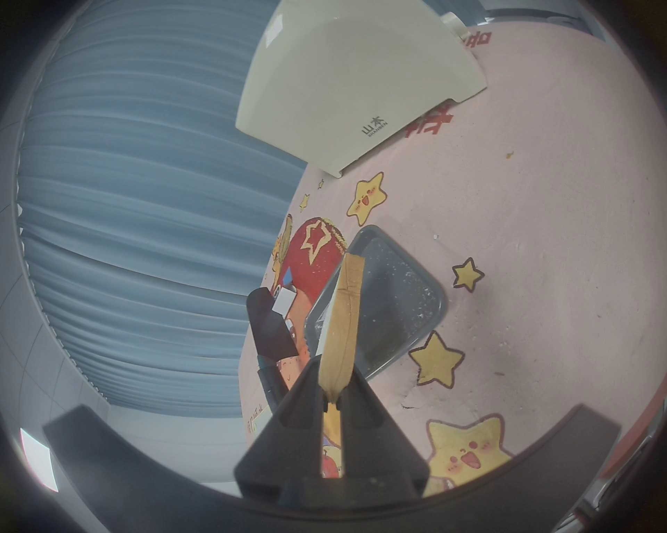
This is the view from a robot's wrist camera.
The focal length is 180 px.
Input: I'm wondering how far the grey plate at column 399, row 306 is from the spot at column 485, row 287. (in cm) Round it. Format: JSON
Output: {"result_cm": 6}
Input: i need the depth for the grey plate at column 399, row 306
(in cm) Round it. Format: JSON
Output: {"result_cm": 12}
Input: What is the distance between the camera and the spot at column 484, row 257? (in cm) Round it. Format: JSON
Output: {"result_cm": 9}
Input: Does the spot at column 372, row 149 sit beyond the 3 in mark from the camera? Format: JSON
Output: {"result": true}
